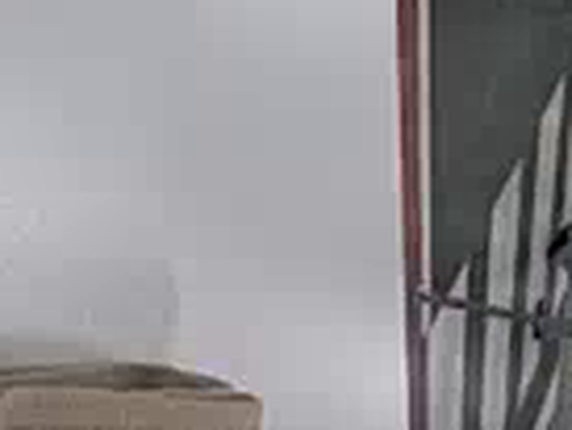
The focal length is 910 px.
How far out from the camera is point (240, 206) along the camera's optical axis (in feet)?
1.18

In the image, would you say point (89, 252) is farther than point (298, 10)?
No

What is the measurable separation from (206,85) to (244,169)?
0.154ft

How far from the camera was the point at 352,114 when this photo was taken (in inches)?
17.76

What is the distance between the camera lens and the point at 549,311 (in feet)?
20.58

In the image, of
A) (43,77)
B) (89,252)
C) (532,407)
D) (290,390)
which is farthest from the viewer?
(532,407)

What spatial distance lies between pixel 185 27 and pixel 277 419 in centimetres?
20.4

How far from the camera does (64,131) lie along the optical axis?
25.4 cm

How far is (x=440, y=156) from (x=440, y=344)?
2.997 ft

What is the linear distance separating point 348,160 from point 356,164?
0.01 metres

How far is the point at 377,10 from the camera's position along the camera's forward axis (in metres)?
0.46

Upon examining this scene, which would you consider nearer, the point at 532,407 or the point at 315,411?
the point at 315,411

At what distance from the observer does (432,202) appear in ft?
11.68

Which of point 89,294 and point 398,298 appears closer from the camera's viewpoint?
point 89,294

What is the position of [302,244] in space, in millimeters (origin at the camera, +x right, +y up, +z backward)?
(6, -14, -422)

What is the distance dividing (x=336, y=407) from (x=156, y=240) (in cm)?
22.9

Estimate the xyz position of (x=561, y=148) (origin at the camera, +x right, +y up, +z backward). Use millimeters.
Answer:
(1587, 378, -5674)

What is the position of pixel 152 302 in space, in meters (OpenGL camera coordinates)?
(-0.047, -0.031, -0.312)

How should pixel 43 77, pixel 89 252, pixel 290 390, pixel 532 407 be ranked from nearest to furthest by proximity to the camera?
pixel 43 77 → pixel 89 252 → pixel 290 390 → pixel 532 407

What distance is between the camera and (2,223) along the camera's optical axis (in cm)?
23.5

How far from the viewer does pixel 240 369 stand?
1.265 ft

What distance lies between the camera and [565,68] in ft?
17.84

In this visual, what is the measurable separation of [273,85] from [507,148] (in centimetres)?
425.3
